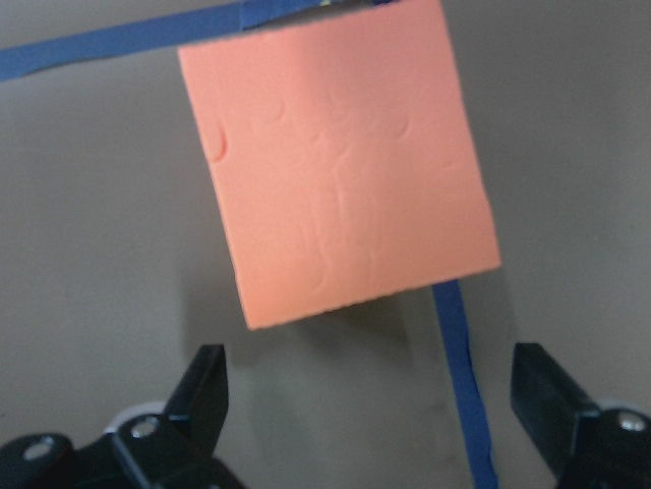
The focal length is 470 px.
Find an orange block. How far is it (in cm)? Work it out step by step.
Pixel: (333, 124)
Opposite edges: (308, 25), (376, 296)
Span in the image = sqrt((376 - 308)^2 + (296 - 25)^2) = 279 px
Actual span: about 6.7 cm
Distance from the camera = focal length * actual span / span in the image = 470 * 6.7 / 279 = 11.3 cm
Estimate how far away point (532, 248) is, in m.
0.176
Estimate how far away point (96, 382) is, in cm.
16.0
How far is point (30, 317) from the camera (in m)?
0.158
